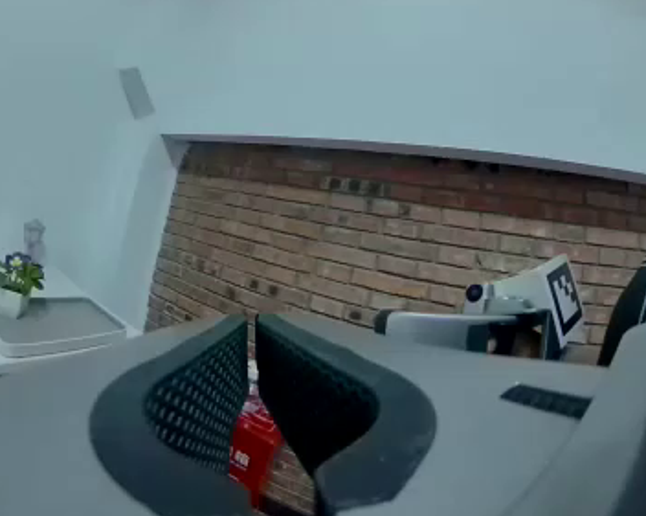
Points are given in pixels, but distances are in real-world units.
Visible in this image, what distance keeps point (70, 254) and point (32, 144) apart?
46.4 centimetres

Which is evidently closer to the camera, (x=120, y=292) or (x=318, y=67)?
(x=318, y=67)

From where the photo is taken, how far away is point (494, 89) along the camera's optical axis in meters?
0.672

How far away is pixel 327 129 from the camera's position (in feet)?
2.561

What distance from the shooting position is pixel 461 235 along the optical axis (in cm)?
84.3

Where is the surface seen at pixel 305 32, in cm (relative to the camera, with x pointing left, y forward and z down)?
(1.9, 77.5, -78.4)

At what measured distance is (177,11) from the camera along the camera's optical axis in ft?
2.747

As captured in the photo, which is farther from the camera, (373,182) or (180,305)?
(180,305)

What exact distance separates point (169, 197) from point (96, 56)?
2.260 ft

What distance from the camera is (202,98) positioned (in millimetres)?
870

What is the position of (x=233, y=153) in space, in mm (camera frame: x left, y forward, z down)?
(348, 1012, -414)

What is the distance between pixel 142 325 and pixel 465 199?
1.360 meters

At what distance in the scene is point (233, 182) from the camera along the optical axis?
1011 mm

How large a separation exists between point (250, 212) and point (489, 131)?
80.8cm

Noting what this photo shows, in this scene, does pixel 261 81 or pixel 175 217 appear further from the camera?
pixel 175 217

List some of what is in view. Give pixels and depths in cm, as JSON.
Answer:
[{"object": "flower", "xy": [15, 280], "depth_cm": 36.8}]

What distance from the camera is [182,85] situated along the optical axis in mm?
887

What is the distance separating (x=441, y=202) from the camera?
85.4cm
